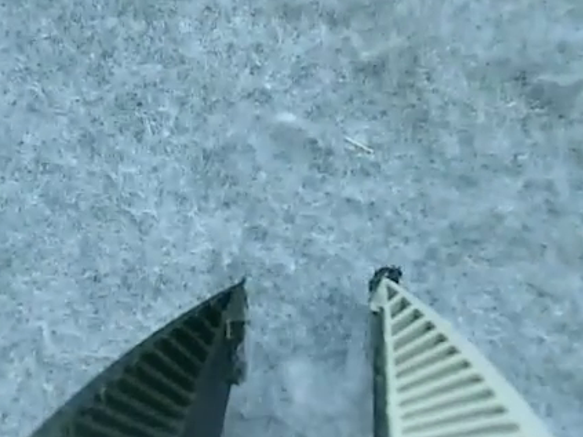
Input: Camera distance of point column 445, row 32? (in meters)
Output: Its depth is about 0.132 m.
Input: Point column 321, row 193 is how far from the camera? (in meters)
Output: 0.135 m or so.
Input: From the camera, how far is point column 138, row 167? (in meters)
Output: Around 0.144 m.
